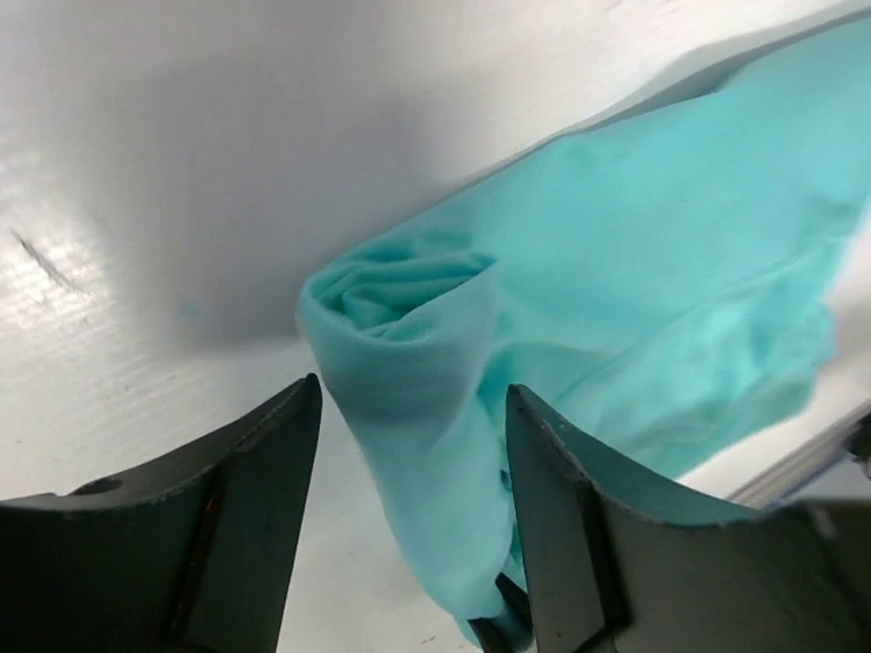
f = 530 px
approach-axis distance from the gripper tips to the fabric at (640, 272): 7 cm
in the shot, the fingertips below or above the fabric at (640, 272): below
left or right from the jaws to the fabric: right
